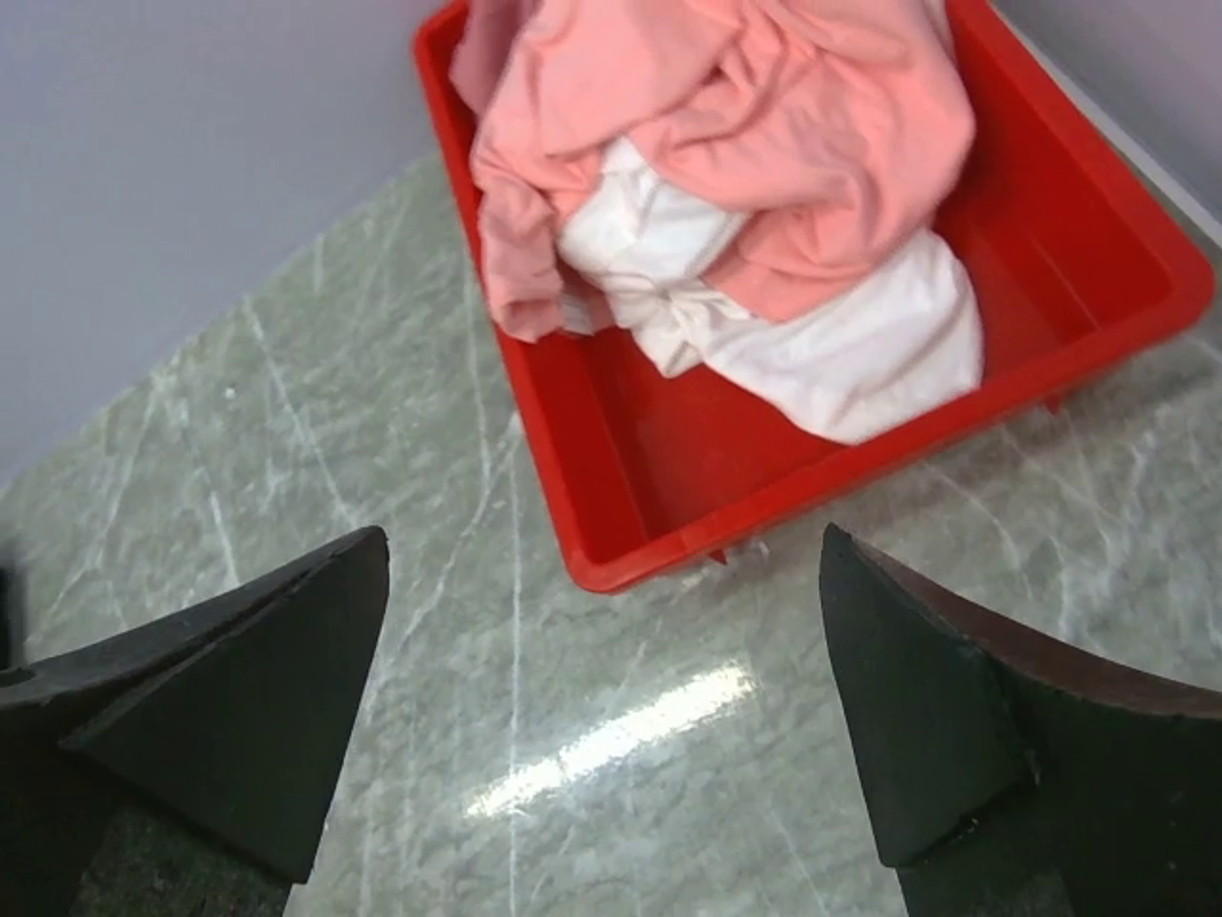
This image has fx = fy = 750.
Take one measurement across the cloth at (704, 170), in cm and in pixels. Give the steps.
Actual span ~ 28.1 cm
Opposite edges: (472, 170), (959, 170)
Span in pixels = 959 - 472 = 487 px
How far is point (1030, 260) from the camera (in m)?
0.379
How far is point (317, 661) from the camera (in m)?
0.116
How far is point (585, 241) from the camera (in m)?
0.455
